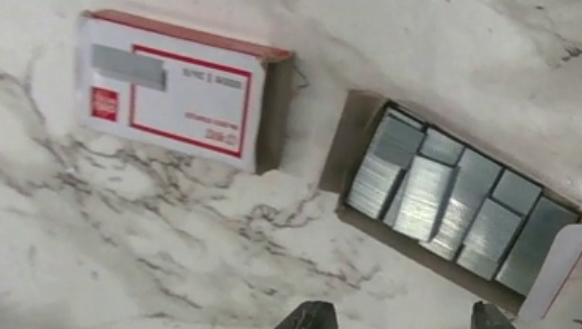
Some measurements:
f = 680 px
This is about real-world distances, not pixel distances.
How far from the point at (95, 192) is the point at (308, 240)? Answer in a sentence. Between the point at (308, 240) and the point at (95, 192), the distance is 8.6 cm.
Is the point at (130, 74) or the point at (503, 191) the nearer one? Answer in a sentence. Measured from the camera, the closer of the point at (130, 74) and the point at (503, 191) is the point at (503, 191).
So is the point at (294, 116) further from the camera than 10 cm, would you say? (Y/N) Y
At what distance from the camera does the point at (60, 3) appear? Answer in a sentence. The point at (60, 3) sits 25.8 cm from the camera.
